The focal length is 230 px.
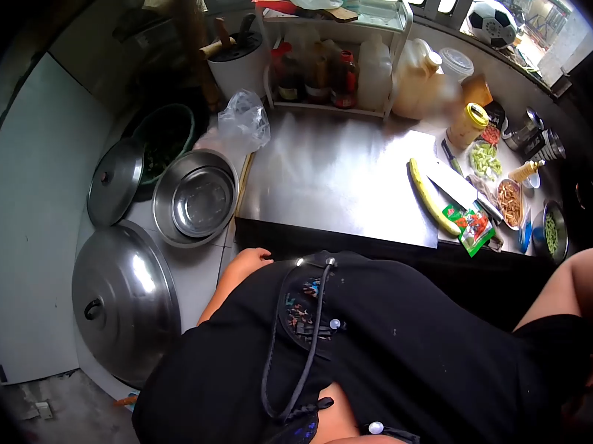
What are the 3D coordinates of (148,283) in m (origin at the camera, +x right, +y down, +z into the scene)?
(-0.434, 0.175, 0.548)

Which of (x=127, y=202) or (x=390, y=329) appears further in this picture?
(x=127, y=202)

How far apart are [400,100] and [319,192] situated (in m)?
0.40

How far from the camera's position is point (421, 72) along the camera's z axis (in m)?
0.46

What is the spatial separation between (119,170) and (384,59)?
0.96 meters

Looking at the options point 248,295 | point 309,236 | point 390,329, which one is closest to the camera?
point 390,329

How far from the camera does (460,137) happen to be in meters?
0.61

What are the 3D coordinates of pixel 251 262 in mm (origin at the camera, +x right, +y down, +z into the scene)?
(-100, 90, 500)

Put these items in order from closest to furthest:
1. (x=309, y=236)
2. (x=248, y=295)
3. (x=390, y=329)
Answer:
(x=390, y=329) < (x=248, y=295) < (x=309, y=236)

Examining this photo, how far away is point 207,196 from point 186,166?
0.11 m

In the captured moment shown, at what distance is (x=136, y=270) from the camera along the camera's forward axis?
0.57m

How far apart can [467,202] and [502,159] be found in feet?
1.26

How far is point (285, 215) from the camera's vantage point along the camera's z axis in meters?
0.72

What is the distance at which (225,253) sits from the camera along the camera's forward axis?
0.62 metres

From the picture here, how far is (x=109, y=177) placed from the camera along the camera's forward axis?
0.65 metres

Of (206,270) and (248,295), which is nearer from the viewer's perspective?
(248,295)

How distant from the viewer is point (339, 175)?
104.9cm

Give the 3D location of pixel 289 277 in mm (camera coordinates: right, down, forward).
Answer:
(-8, 62, 247)

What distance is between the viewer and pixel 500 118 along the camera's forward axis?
58.3cm

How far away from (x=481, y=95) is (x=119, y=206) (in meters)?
1.37

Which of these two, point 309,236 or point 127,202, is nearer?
point 127,202

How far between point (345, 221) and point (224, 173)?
0.36m

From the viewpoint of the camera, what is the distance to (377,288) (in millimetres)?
225
